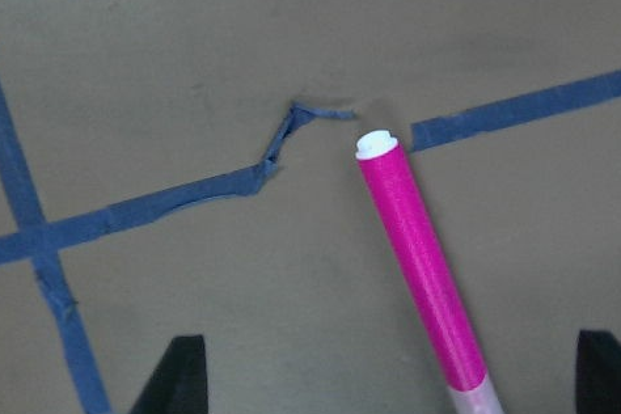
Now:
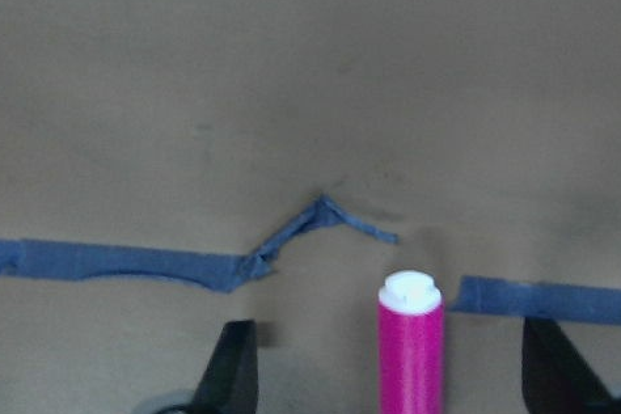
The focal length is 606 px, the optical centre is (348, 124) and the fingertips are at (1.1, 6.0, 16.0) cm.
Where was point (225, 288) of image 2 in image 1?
[254, 191]
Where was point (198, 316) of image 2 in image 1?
[242, 217]
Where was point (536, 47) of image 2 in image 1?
out of view
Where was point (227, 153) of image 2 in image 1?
[219, 99]
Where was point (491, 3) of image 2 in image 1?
out of view
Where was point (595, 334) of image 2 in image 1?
[522, 132]
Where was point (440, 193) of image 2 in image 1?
[372, 73]
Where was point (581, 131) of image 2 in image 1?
out of view
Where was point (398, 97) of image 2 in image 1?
[317, 19]
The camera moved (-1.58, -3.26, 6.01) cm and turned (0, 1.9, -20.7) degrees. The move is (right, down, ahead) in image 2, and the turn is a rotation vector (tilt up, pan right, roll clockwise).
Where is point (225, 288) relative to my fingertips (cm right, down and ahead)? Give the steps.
Match in image 1: (254, 191)
Lens distortion: small
Without the rotation = (254, 191) rotated by (0, -1.9, 20.7) degrees = (216, 150)
Shift in y = 150 - 288 = -138 px
Pixels from centre = 150 - 124 = 26 px
Depth = (focal length * move down - pixels from centre * move ahead) / shift = (606 * (-3.26) - 26 * 6.01) / (-138) = (-1975.56 - 156.26) / (-138) = -2131.82 / (-138) = 15.4 cm
Right of the camera = (x - centre x) * depth / focal length = (225 - 348) * 15.4 / 606 = -3.1 cm
Down from the camera = (y - centre y) * depth / focal length = (288 - 124) * 15.4 / 606 = 4.2 cm
From the fingertips = (right, down, depth) - fingertips = (-3.1, 4.2, 15.4) - (1.1, 6.0, 16.0) = (-4.2, -1.8, -0.6) cm
Is that point where the fingertips would close? no
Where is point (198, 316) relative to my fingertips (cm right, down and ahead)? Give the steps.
Match in image 1: (242, 217)
Lens distortion: small
Without the rotation = (242, 217) rotated by (0, -1.9, 20.7) degrees = (195, 170)
Shift in y = 170 - 316 = -146 px
Pixels from centre = 170 - 124 = 46 px
Depth = (focal length * move down - pixels from centre * move ahead) / shift = (606 * (-3.26) - 46 * 6.01) / (-146) = (-1975.56 - 276.46) / (-146) = -2252.02 / (-146) = 15.4 cm
Right of the camera = (x - centre x) * depth / focal length = (198 - 348) * 15.4 / 606 = -3.8 cm
Down from the camera = (y - centre y) * depth / focal length = (316 - 124) * 15.4 / 606 = 4.9 cm
From the fingertips = (right, down, depth) - fingertips = (-3.8, 4.9, 15.4) - (1.1, 6.0, 16.0) = (-4.9, -1.1, -0.6) cm
Is that point where the fingertips would close? maybe
